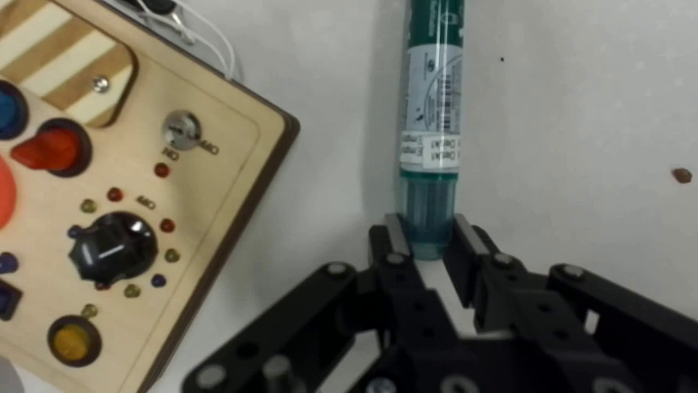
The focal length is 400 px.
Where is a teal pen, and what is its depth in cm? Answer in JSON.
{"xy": [429, 132], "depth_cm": 15.0}
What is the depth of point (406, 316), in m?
0.095
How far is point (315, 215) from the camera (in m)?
0.186
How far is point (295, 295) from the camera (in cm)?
10.8
